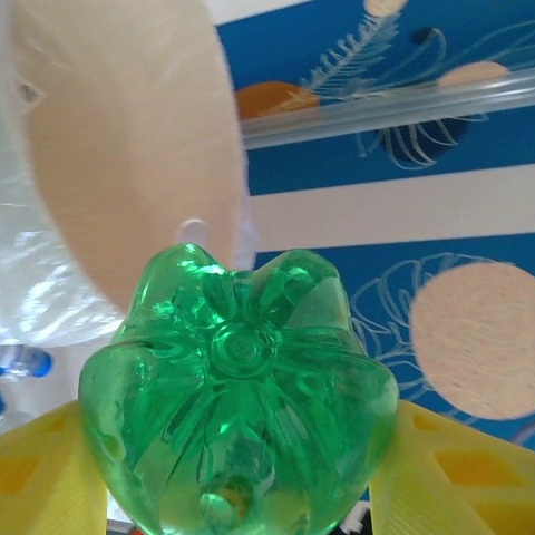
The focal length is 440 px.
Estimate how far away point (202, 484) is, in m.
0.08
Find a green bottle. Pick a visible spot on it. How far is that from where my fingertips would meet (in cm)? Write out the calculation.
Where the fingertips would meet: pixel (238, 429), depth ≈ 9.4 cm
Green bottle: pixel (239, 409), depth ≈ 7.9 cm
Ahead = object depth - fingertip depth = 7.9 - 9.4 = -1.5 cm
Right of the fingertips ≈ 0.0 cm
Down from the fingertips ≈ -0.9 cm
Distance = √(ahead² + right² + down²) = √((-1.5)² + 0.0² + (-0.9)²) = 1.7 cm
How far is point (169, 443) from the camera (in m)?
0.08
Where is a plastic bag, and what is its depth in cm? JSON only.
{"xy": [54, 134], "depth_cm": 39.9}
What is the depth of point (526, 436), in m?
0.64
